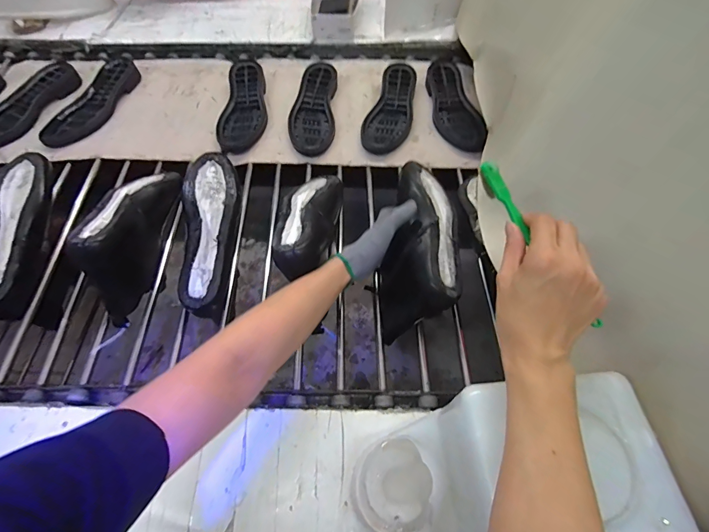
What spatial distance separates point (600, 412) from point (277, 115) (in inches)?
29.07

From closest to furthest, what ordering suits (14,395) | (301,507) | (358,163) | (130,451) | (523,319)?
(130,451) → (523,319) → (301,507) → (14,395) → (358,163)

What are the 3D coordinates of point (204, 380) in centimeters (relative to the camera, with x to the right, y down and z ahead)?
(-12.4, 9.4, 32.0)

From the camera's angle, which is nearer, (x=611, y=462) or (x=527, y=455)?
(x=527, y=455)

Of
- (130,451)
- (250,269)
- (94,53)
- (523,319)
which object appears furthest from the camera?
(94,53)

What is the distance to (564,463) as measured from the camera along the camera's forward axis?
0.830 ft

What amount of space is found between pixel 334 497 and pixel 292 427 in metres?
0.09

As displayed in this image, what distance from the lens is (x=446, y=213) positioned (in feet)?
1.84

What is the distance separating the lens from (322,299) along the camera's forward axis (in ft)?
1.48

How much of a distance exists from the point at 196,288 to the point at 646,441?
0.53m

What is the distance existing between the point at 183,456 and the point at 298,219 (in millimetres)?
340

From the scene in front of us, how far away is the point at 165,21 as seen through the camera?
0.95m

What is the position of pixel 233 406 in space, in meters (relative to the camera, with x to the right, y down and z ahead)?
(-0.105, 0.120, 0.335)

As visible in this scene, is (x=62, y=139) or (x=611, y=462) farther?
(x=62, y=139)

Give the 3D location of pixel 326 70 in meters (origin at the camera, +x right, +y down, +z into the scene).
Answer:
(-0.062, -0.436, 0.830)

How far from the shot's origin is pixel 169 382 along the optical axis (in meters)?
0.31

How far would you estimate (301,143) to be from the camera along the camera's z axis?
2.435ft

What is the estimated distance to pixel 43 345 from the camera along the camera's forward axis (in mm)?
575

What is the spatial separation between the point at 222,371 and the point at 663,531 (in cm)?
35.1

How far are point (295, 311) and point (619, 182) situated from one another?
0.36 m

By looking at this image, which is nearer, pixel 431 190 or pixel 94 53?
pixel 431 190

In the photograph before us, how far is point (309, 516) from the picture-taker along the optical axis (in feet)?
1.36

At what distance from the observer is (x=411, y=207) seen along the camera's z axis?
52.4 centimetres
